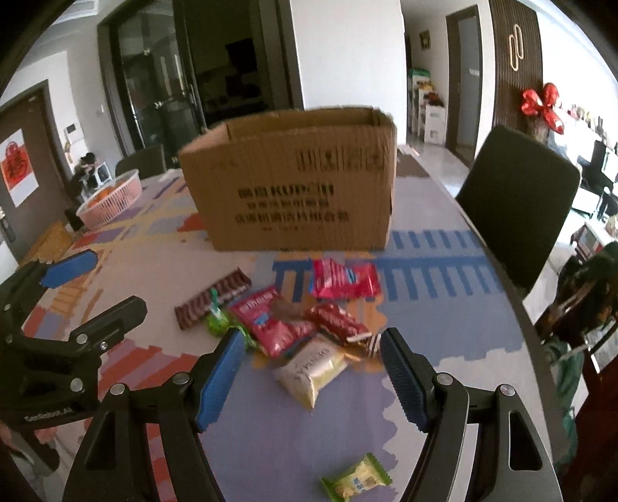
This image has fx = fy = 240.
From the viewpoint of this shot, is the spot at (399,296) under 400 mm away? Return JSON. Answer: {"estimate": true}
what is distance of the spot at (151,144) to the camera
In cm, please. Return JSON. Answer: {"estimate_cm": 145.5}
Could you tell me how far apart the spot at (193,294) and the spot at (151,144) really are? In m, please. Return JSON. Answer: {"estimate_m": 1.982}
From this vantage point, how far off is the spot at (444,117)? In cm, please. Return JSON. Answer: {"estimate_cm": 251.5}
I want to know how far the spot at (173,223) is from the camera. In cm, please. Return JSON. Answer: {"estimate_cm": 40.4}
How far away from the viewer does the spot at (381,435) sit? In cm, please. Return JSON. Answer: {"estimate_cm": 14.2}
